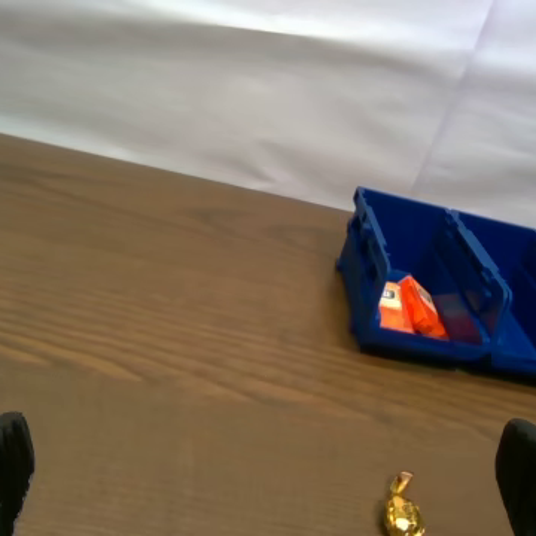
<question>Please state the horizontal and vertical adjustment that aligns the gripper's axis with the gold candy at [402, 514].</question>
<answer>0.075 metres right, then 0.165 metres down.</answer>
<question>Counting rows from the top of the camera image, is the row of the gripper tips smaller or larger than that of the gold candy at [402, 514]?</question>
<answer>Smaller.</answer>
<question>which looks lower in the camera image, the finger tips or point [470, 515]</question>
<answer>Point [470, 515].</answer>
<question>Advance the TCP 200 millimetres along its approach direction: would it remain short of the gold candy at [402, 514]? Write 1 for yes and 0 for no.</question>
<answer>0</answer>
